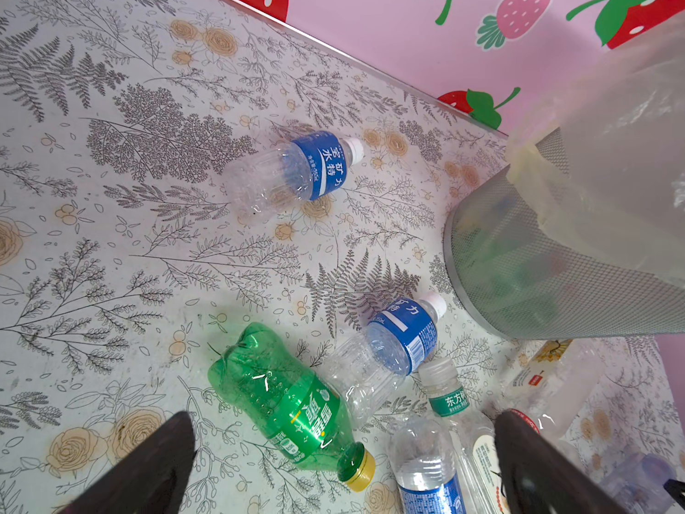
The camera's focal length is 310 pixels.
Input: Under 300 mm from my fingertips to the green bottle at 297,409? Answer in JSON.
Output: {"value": true}
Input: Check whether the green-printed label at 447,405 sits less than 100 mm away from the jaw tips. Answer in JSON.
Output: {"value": false}
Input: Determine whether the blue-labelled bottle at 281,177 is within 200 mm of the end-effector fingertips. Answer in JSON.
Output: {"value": false}
